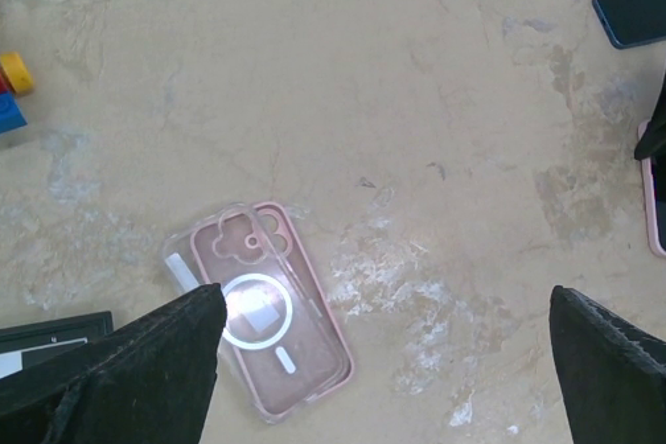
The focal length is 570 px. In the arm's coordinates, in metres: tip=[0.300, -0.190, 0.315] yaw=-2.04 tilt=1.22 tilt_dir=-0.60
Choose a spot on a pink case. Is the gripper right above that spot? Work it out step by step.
Pink case: pixel (286, 352)
Spot straight below the gripper: (266, 372)
Gap right in the picture: about 0.012 m
Gap up in the picture: about 0.015 m
Picture right, in the arm's axes = (cos(yaw), sin(yaw)) = (cos(-2.04), sin(-2.04)) = (-0.452, -0.892)
Picture up, in the arm's axes = (-sin(yaw), cos(yaw)) = (0.892, -0.452)
Move = gap right * picture right + gap up * picture up = 0.012 * (-0.452, -0.892) + 0.015 * (0.892, -0.452) = (0.008, -0.017) m
New position = tip + move = (0.300, -0.190) + (0.008, -0.017) = (0.308, -0.207) m
Distance to move = sqrt(0.008^2 + (-0.017)^2) = 0.019 m
Lined up (within 0.02 m)? 0.019 < 0.02, so yes
